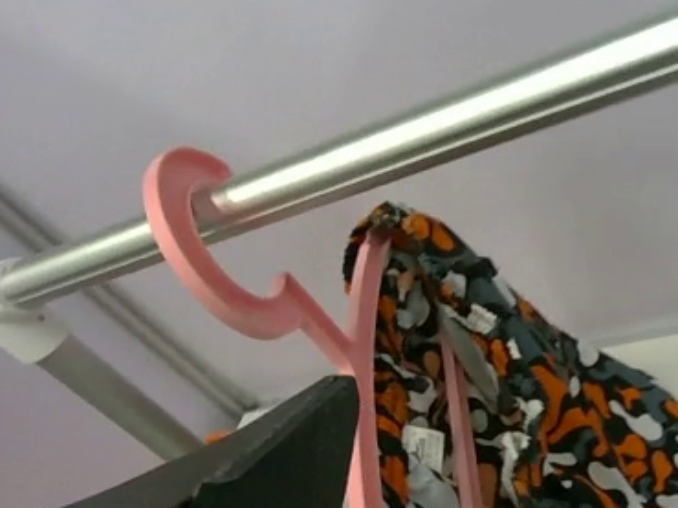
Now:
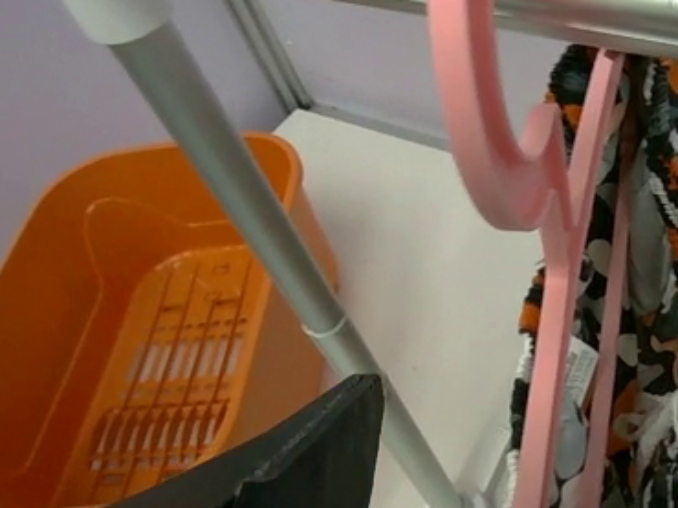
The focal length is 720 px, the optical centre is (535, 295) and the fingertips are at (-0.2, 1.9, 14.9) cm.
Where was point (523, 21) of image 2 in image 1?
[222, 232]
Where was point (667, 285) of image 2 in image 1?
[491, 374]
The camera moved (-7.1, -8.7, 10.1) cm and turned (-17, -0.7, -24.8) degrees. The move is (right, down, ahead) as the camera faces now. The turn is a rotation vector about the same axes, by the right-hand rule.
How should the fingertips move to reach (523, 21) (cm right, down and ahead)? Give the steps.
In image 1: (222, 232)
Lens distortion: small
Corrected for the turn = (222, 232) rotated by (17, 0.7, 24.8) degrees = (310, -130)
Shift in x = 310 - 523 = -213 px
Pixels from centre = 310 - 535 = -225 px
Depth = (focal length · move right - pixels from centre · move ahead) / shift = (720 · (-7.1) - (-225) · 10.1) / (-213) = (-5112 - (-2272.5)) / (-213) = -2839.5 / (-213) = 13.3 cm
Right of the camera = (x - centre x) · depth / focal length = (523 - 535) · 13.3 / 720 = -0.2 cm
Down from the camera = (y - centre y) · depth / focal length = (21 - 295) · 13.3 / 720 = -5.1 cm
Offset = (right, down, depth) - fingertips = (-0.2, -5.1, 13.3) - (-0.2, 1.9, 14.9) = (0.0, -7.0, -1.6) cm
Would closing now pinch that exact spot? no
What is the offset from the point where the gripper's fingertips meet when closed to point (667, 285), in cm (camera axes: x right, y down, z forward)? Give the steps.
In image 1: (491, 374)
Lens distortion: small
Corrected for the turn = (491, 374) rotated by (17, 0.7, 24.8) degrees = (516, 141)
Shift in x = 516 - 667 = -151 px
Pixels from centre = 516 - 535 = -19 px
Depth = (focal length · move right - pixels from centre · move ahead) / shift = (720 · (-7.1) - (-19) · 10.1) / (-151) = (-5112 - (-191.9)) / (-151) = -4920.1 / (-151) = 32.6 cm
Right of the camera = (x - centre x) · depth / focal length = (667 - 535) · 32.6 / 720 = 6.0 cm
Down from the camera = (y - centre y) · depth / focal length = (285 - 295) · 32.6 / 720 = -0.5 cm
Offset = (right, down, depth) - fingertips = (6.0, -0.5, 32.6) - (-0.2, 1.9, 14.9) = (6.2, -2.4, 17.7) cm
Would closing now pinch that exact spot? no
